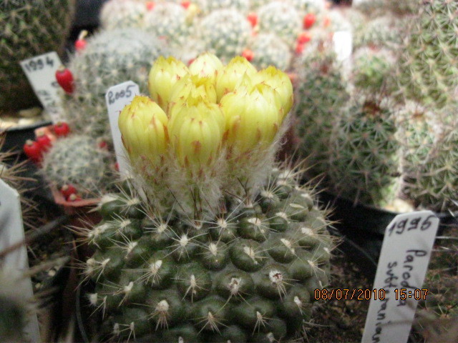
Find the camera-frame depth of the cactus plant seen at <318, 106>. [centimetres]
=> That's 27.0 cm.
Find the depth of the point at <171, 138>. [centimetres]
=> That's 16.9 cm.
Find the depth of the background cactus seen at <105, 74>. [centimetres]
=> That's 25.3 cm.
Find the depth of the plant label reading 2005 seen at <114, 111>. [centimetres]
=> That's 20.9 cm.
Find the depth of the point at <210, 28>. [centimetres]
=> That's 34.4 cm.
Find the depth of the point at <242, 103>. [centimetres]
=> That's 16.9 cm.
